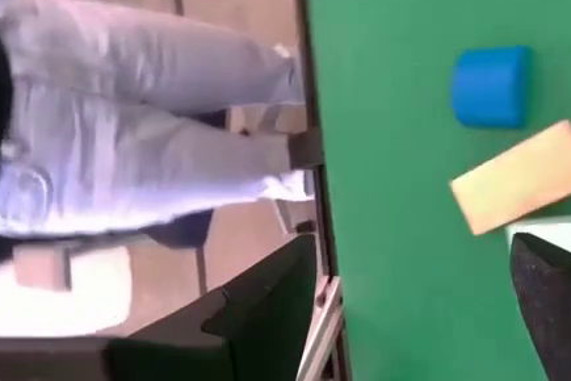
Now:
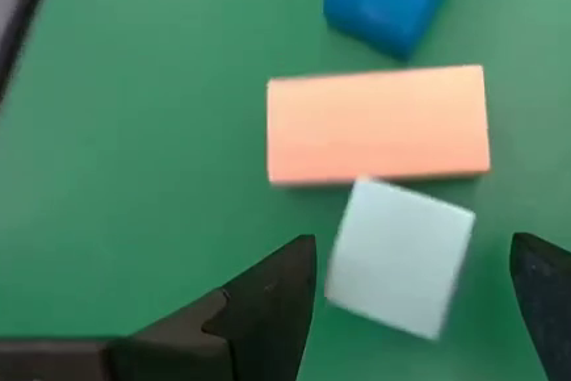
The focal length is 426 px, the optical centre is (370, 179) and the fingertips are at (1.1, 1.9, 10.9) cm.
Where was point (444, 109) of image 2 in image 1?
[556, 155]
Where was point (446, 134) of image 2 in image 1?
[564, 169]
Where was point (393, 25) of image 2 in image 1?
[502, 117]
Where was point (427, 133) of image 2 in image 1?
[552, 173]
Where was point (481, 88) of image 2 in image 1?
out of view
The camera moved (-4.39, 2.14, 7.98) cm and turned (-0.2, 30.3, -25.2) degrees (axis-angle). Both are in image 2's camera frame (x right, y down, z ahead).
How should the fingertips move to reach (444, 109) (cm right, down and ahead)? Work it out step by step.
Match in image 1: (556, 155)
Lens distortion: small
Without the rotation = (556, 155) rotated by (0.2, -30.3, 25.2) degrees = (320, 183)
Shift in x = 320 - 444 = -124 px
Pixels from centre = 320 - 370 = -50 px
Depth = (focal length * move right - pixels from centre * move ahead) / shift = (426 * (-4.39) - (-50) * 7.98) / (-124) = (-1870.14 - (-399)) / (-124) = -1471.14 / (-124) = 11.9 cm
Right of the camera = (x - centre x) * depth / focal length = (444 - 370) * 11.9 / 426 = 2.1 cm
Down from the camera = (y - centre y) * depth / focal length = (109 - 179) * 11.9 / 426 = -2.0 cm
Offset = (right, down, depth) - fingertips = (2.1, -2.0, 11.9) - (1.1, 1.9, 10.9) = (1.0, -3.9, 1.0) cm
If I closed now, would that point be between the fingertips? no
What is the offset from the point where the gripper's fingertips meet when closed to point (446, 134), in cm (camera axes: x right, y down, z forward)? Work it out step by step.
Match in image 1: (564, 169)
Lens distortion: small
Without the rotation = (564, 169) rotated by (0.2, -30.3, 25.2) degrees = (321, 198)
Shift in x = 321 - 446 = -125 px
Pixels from centre = 321 - 370 = -49 px
Depth = (focal length * move right - pixels from centre * move ahead) / shift = (426 * (-4.39) - (-49) * 7.98) / (-125) = (-1870.14 - (-391.02)) / (-125) = -1479.12 / (-125) = 11.8 cm
Right of the camera = (x - centre x) * depth / focal length = (446 - 370) * 11.8 / 426 = 2.1 cm
Down from the camera = (y - centre y) * depth / focal length = (134 - 179) * 11.8 / 426 = -1.2 cm
Offset = (right, down, depth) - fingertips = (2.1, -1.2, 11.8) - (1.1, 1.9, 10.9) = (1.0, -3.1, 0.9) cm
If I closed now, would that point be between the fingertips? no
